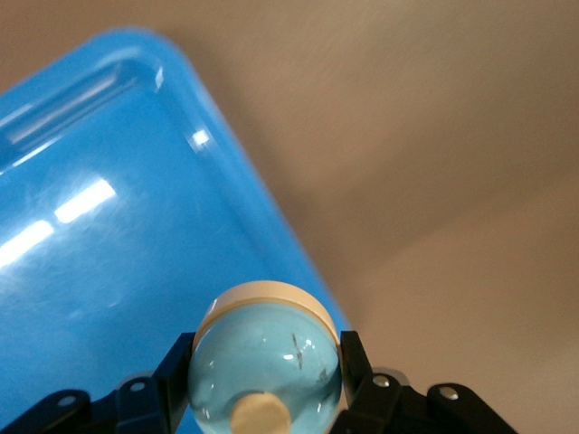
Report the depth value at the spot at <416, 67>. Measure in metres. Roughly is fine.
around 0.23 metres
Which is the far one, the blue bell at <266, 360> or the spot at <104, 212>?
the spot at <104, 212>
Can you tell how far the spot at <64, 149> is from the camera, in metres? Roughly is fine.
around 0.22 metres
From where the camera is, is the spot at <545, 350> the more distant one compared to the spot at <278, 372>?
yes
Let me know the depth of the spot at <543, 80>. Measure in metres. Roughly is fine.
around 0.24 metres
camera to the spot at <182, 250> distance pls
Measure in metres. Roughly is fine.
around 0.25 metres
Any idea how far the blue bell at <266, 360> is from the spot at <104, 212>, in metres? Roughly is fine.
around 0.17 metres
